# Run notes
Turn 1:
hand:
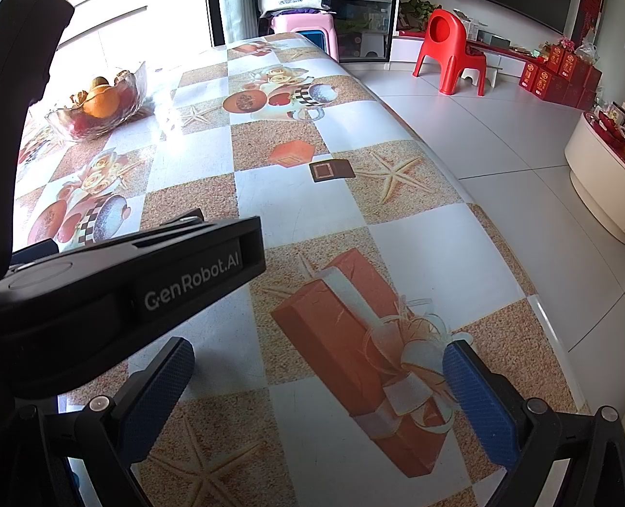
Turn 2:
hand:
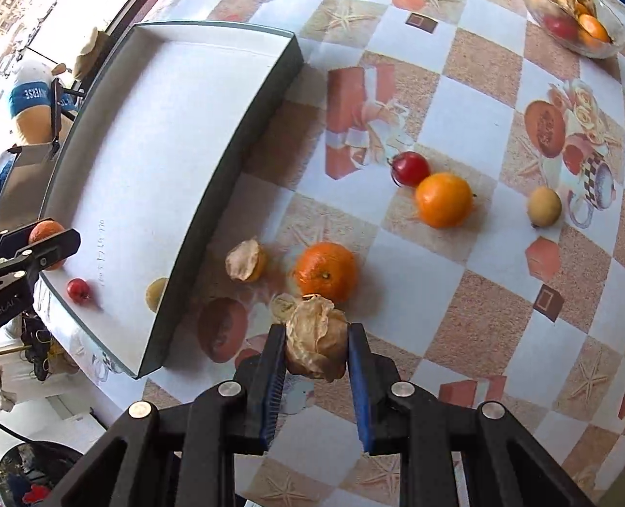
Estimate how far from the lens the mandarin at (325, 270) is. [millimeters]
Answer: Approx. 166 mm.
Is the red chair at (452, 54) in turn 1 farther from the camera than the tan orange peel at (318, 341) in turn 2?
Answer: Yes.
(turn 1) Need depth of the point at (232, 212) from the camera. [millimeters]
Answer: Approx. 160 mm.
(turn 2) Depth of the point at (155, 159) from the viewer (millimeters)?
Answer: Approx. 225 mm.
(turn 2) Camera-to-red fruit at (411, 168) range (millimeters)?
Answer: Approx. 169 mm.
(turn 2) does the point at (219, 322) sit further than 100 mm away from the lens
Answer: Yes.
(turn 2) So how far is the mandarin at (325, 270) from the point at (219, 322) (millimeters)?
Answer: Approx. 97 mm.
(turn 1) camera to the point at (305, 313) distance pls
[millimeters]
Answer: Approx. 124 mm.
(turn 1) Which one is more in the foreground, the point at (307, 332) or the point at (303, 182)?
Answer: The point at (307, 332).
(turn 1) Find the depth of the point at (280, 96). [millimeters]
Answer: Approx. 245 mm.
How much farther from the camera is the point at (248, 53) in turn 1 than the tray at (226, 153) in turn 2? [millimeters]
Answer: 162 mm.
